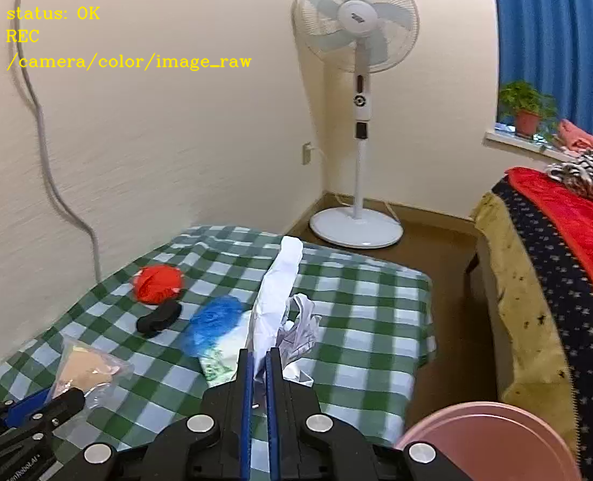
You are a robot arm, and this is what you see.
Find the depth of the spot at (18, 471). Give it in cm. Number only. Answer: 8.6
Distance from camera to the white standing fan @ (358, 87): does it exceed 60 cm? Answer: yes
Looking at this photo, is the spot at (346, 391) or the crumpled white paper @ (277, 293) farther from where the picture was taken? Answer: spot at (346, 391)
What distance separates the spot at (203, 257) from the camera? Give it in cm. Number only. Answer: 55.7
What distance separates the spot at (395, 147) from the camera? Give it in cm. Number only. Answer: 140.6
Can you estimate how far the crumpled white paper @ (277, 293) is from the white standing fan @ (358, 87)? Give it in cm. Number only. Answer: 119.6
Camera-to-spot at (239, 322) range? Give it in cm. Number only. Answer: 37.5
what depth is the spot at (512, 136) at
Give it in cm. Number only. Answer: 123.6
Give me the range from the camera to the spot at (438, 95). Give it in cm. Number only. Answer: 123.7
